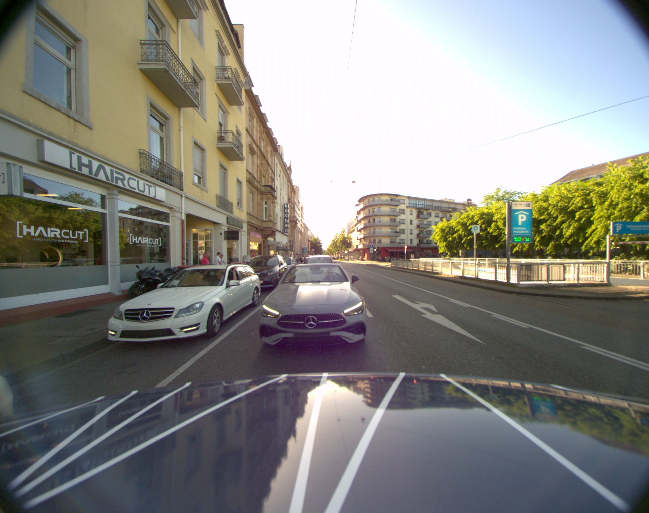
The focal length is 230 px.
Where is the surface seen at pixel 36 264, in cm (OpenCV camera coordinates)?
(-1189, 24, 936)

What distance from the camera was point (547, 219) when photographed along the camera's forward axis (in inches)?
777

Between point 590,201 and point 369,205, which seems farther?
point 369,205

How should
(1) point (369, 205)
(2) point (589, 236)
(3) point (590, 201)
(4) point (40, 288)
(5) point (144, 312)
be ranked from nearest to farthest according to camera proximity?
1. (5) point (144, 312)
2. (4) point (40, 288)
3. (2) point (589, 236)
4. (3) point (590, 201)
5. (1) point (369, 205)

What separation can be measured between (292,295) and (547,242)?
2635cm

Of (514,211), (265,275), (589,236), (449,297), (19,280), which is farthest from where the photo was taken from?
(589,236)

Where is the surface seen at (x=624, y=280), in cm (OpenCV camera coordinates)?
(1637, 120, 1247)

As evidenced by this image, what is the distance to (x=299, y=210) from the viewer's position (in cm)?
6401

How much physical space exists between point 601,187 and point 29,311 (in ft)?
98.6

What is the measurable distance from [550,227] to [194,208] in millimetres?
27548

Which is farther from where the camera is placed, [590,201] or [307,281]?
[590,201]

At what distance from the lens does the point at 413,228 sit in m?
65.8

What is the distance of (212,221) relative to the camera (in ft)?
45.0

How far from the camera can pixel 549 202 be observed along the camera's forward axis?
66.0 ft

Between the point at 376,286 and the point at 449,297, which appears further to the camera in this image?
the point at 376,286

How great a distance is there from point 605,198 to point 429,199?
55.0 meters

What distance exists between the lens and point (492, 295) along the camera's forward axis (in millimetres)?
9484

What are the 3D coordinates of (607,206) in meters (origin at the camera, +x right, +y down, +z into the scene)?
(18.17, -3.41, 14.70)

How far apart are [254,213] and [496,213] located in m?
26.9

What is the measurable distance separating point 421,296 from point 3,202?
440 inches

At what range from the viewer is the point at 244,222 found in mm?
18861

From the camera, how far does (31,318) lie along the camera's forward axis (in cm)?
521

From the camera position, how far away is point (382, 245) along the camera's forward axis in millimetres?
60597
